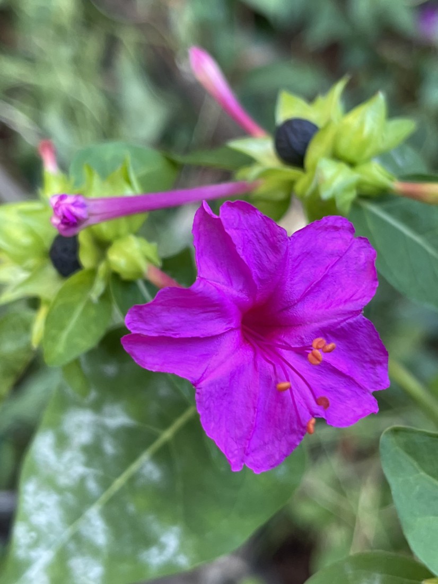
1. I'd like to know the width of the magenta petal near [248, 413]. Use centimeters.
1.5 centimeters.
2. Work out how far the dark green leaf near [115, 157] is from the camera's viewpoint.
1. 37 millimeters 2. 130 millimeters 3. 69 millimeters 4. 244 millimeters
2
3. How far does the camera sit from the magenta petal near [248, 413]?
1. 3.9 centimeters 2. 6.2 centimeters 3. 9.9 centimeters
3
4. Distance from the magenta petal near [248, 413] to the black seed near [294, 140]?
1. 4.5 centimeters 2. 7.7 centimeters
1
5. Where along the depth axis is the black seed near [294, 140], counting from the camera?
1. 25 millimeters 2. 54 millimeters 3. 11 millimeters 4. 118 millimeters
4
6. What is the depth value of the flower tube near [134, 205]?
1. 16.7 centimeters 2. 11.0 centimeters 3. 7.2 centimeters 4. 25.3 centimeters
2
